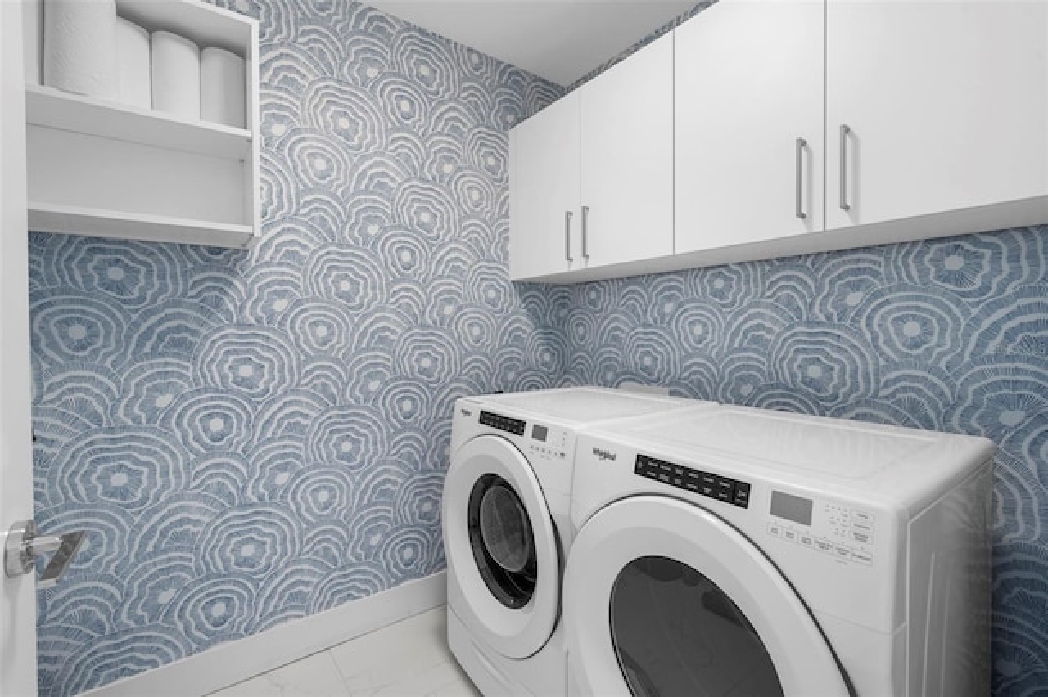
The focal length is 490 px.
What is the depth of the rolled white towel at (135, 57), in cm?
135.8
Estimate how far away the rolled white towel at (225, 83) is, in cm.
147.8
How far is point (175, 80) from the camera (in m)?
1.385
